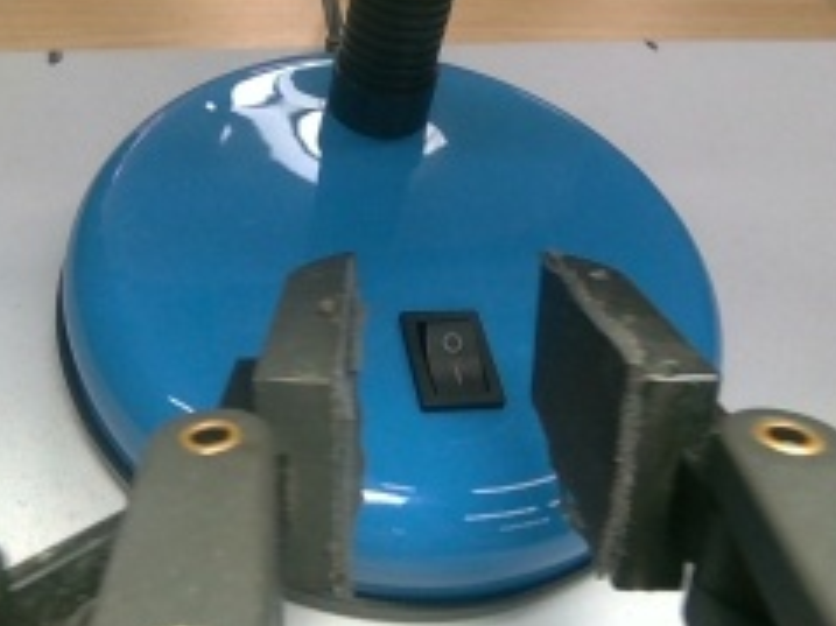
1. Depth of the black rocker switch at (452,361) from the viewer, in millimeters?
135 mm.
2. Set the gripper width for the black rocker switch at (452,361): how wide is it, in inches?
0.6 in.
